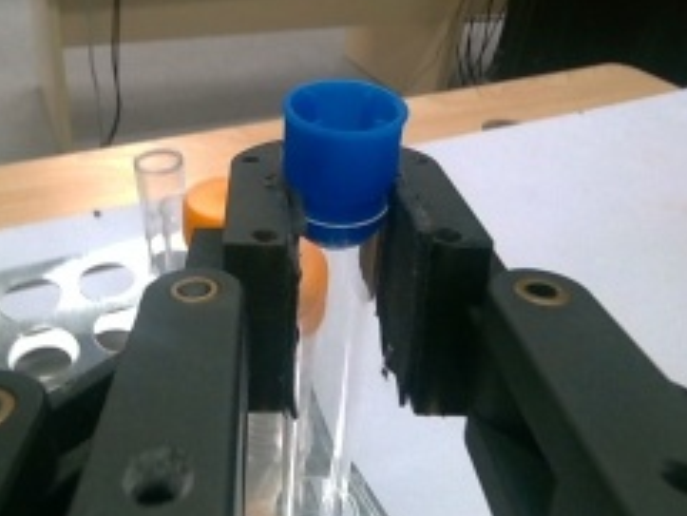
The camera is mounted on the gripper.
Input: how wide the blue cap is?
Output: 0.7 inches
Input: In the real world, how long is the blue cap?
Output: 1.1 inches
